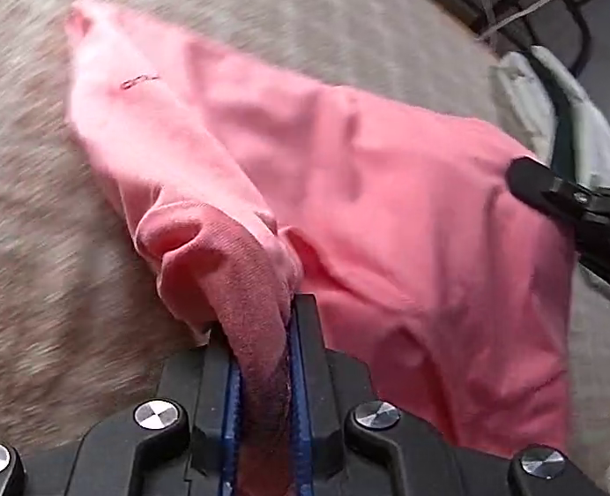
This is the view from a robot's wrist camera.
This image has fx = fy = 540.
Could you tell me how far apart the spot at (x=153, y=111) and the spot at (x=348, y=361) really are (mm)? The distance is about 91 mm.
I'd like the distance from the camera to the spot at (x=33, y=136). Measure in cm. Maybe 18.2 cm.
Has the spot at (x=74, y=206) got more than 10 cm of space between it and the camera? Yep
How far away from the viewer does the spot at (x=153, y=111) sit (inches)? Approximately 5.8 in.
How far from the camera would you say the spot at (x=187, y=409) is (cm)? Its depth is about 8.6 cm.
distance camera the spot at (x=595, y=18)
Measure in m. That's 1.321 m.
